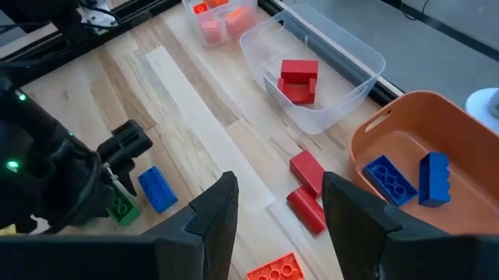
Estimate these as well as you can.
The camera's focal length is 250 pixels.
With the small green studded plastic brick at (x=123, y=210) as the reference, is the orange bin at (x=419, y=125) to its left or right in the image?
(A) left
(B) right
B
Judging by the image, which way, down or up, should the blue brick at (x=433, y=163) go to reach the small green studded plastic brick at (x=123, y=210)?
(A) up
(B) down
B
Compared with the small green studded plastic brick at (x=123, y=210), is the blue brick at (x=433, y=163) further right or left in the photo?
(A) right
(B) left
A
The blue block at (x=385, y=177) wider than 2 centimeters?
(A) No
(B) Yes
B
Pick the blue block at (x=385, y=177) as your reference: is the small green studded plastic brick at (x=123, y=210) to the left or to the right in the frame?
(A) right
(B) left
B
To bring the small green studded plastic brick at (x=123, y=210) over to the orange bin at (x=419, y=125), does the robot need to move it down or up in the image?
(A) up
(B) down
A
